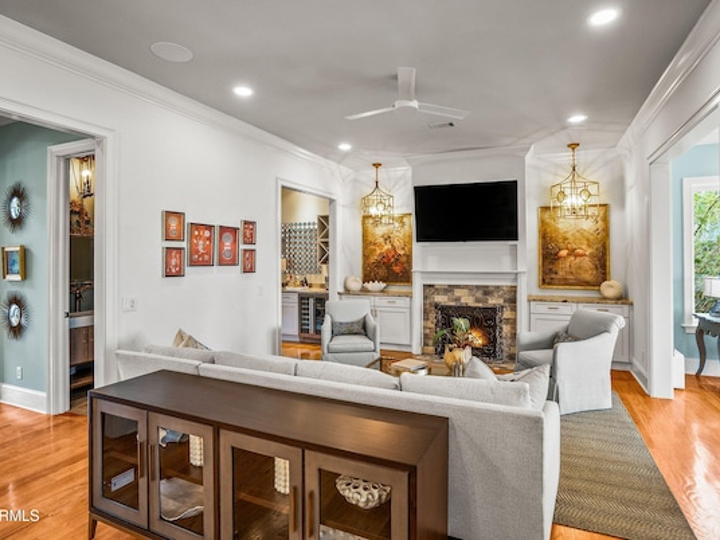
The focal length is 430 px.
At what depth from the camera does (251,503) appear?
1779mm

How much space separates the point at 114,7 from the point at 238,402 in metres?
2.33

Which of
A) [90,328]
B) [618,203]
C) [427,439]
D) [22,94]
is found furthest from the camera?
[618,203]

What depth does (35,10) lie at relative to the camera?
255 centimetres

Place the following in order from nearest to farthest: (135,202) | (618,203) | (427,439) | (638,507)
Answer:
(427,439) → (638,507) → (135,202) → (618,203)

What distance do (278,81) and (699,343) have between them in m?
5.10

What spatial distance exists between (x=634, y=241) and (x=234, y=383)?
4726 millimetres

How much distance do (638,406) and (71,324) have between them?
5.39m

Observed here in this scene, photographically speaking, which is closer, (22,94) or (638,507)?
(638,507)

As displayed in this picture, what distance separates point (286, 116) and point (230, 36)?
1.54m

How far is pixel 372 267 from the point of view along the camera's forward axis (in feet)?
22.7

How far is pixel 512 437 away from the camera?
1801 millimetres

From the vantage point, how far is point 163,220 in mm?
3781

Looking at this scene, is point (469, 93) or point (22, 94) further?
point (469, 93)

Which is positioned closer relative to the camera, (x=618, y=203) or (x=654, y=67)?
(x=654, y=67)

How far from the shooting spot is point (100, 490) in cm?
213

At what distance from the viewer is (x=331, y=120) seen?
4.47 metres

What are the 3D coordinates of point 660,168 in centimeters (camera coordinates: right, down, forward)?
(287, -97, 405)

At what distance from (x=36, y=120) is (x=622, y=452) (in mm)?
4625

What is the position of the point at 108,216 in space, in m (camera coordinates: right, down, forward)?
(-1.93, -0.41, 3.35)

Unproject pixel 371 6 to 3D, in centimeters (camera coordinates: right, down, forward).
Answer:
(7, -151, 247)

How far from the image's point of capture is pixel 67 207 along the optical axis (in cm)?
396

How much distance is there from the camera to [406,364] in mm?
3892
